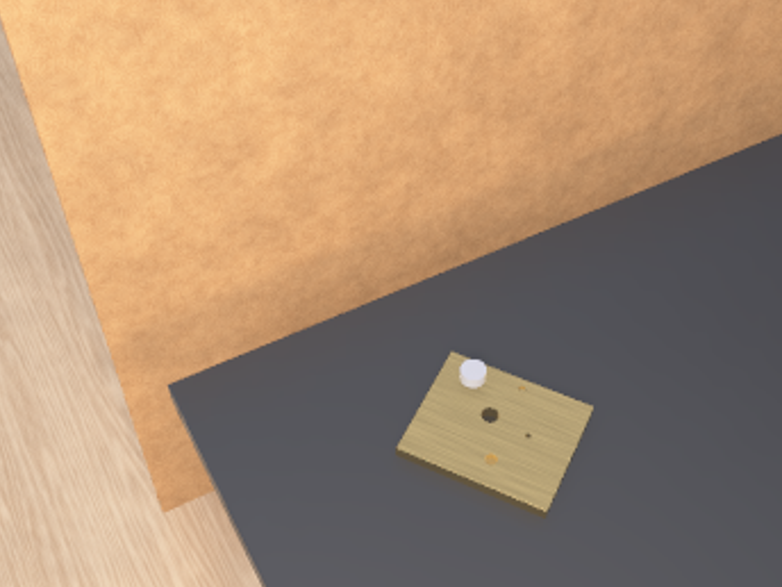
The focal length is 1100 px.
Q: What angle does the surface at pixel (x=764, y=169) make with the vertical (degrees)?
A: 90
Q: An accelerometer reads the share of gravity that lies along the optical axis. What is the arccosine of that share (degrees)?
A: 40
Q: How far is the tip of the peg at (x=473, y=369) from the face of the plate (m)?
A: 0.012
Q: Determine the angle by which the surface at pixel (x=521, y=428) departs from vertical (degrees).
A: 89
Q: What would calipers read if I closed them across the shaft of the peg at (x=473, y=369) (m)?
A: 0.023
